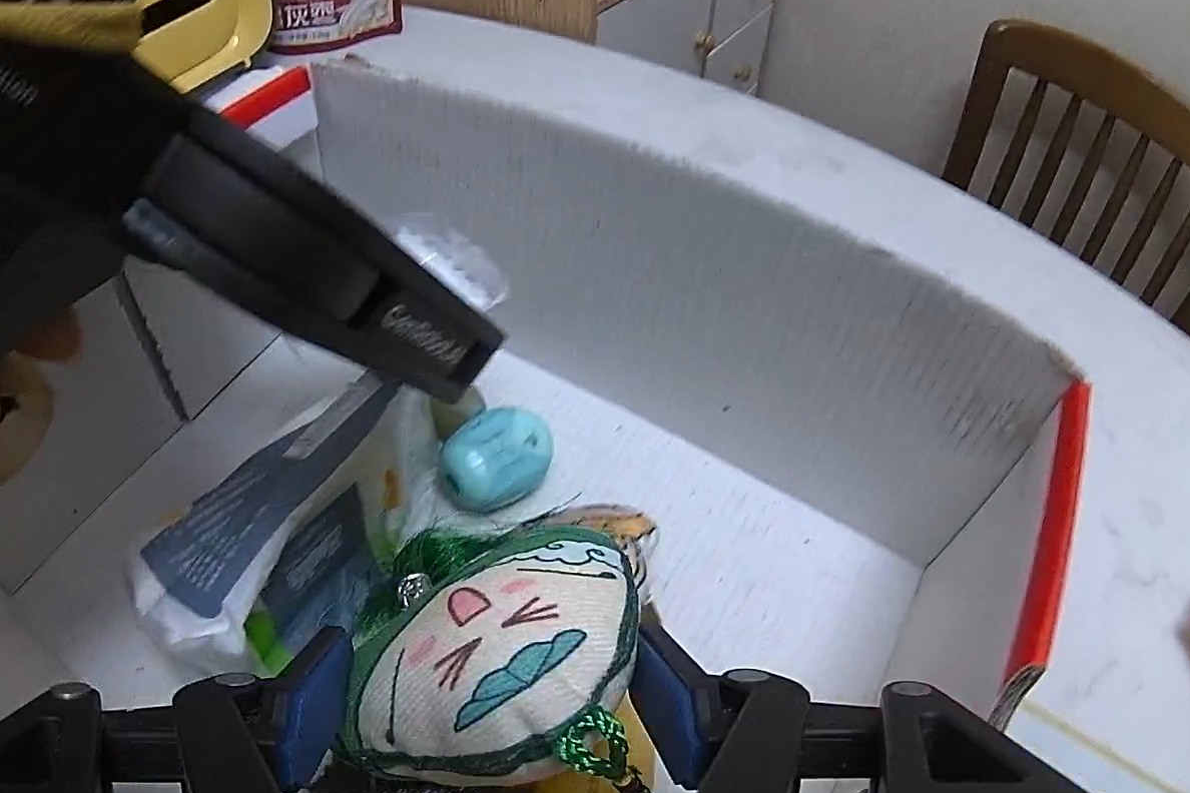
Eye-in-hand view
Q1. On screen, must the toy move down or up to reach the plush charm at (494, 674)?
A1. Down.

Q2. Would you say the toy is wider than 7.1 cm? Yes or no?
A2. No.

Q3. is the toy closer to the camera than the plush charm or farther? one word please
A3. Farther.

